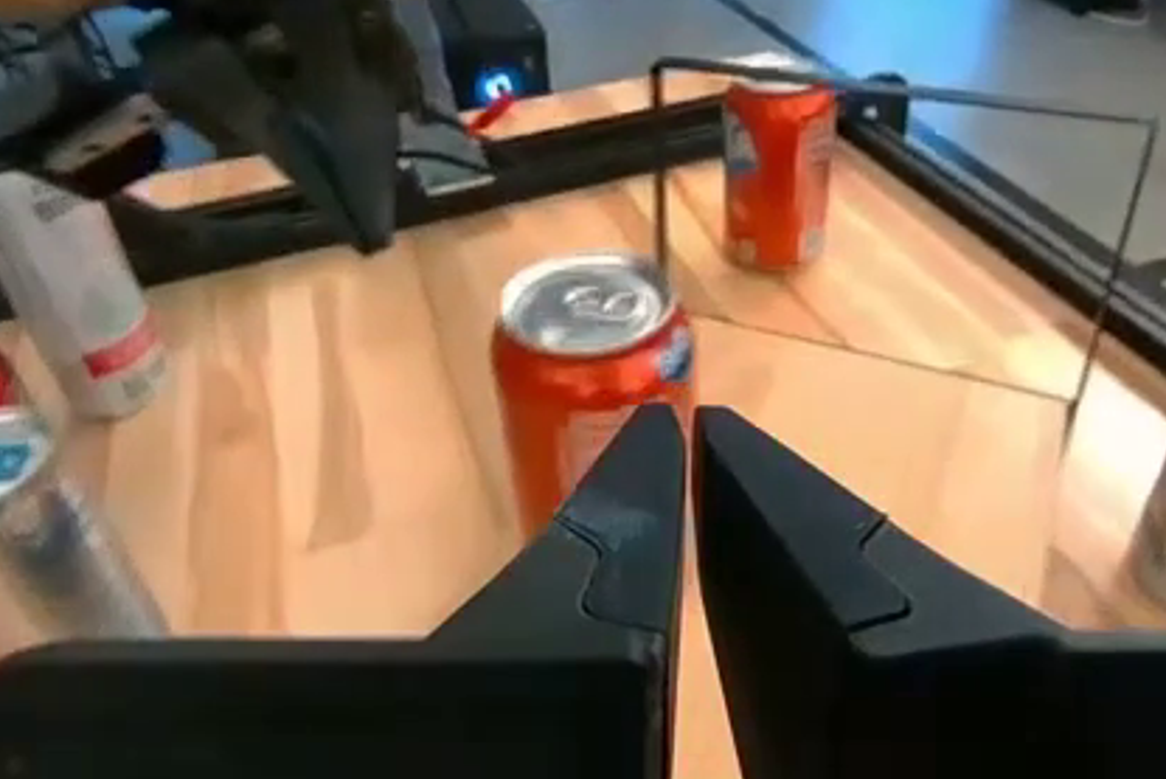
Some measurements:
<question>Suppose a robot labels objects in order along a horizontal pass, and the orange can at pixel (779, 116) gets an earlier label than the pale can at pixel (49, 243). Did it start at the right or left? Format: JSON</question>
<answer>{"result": "right"}</answer>
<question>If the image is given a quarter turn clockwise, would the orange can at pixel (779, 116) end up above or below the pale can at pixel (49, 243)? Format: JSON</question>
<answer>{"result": "below"}</answer>
